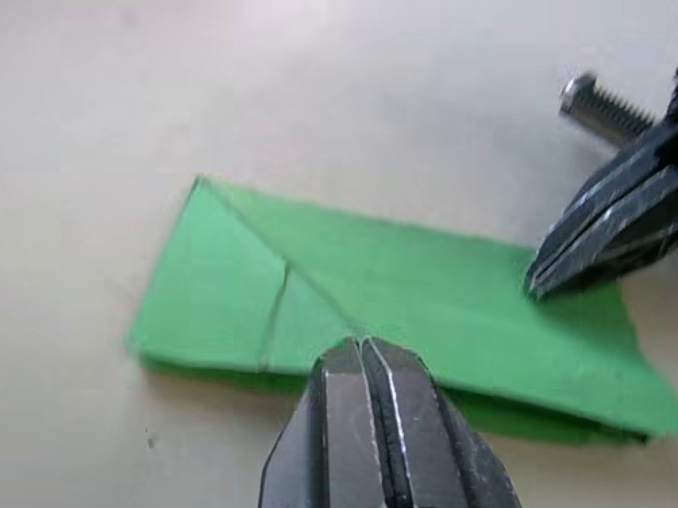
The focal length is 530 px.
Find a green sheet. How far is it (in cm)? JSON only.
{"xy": [264, 280], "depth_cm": 14.2}
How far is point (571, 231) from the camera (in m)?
0.166
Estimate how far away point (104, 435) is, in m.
0.126
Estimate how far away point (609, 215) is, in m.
0.156
